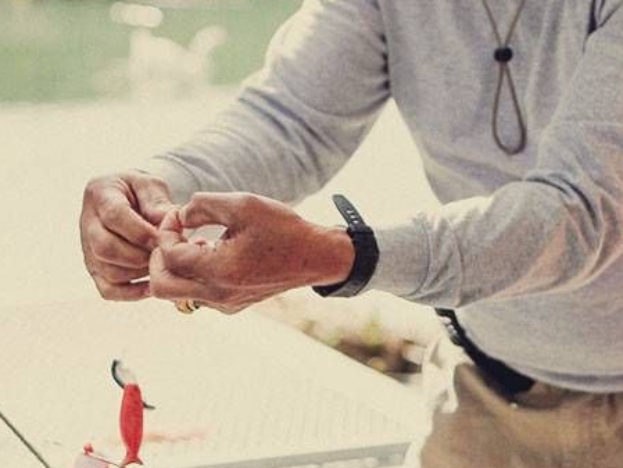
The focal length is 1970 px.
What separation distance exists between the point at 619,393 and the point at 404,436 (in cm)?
108

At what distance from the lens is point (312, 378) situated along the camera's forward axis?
3.84 meters

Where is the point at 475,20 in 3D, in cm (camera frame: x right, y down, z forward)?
(20, -26, 241)

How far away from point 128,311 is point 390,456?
102 centimetres

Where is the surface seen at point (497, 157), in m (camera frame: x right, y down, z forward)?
(0.23, -0.09, 2.39)

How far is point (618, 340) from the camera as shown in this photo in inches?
91.5

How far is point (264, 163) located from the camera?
8.08 ft

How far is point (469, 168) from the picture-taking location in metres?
2.44

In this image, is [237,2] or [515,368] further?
[237,2]

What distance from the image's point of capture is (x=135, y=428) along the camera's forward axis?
85.9 inches

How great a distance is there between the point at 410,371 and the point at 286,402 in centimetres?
164

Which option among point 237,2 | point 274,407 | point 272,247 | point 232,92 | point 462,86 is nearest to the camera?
point 272,247

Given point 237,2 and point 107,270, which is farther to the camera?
point 237,2

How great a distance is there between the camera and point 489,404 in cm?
247

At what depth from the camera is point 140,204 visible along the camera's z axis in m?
2.22

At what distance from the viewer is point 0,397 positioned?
152 inches

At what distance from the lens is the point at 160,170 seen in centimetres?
231

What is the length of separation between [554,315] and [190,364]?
1.70 meters

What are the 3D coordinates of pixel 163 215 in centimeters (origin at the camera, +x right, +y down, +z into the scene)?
(-16, -2, 217)

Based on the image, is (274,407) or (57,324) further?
(57,324)

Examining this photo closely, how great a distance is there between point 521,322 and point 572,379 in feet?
0.31

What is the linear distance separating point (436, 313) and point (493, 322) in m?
0.19

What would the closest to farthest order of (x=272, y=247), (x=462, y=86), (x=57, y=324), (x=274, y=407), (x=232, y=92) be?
(x=272, y=247), (x=462, y=86), (x=274, y=407), (x=57, y=324), (x=232, y=92)
